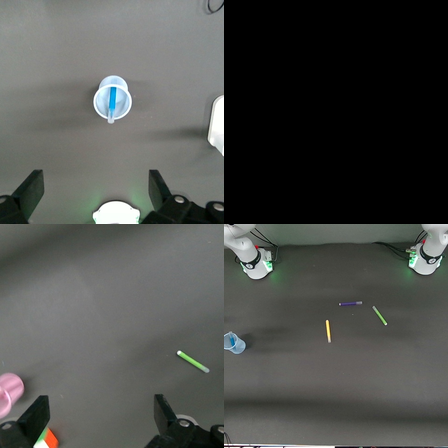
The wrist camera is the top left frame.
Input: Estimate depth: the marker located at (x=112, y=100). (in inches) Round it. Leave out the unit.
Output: 17
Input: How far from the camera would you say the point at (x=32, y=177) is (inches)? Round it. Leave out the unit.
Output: 5
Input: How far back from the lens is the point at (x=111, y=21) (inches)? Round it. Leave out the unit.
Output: 17
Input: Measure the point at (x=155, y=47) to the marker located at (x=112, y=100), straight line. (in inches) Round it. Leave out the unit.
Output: 7
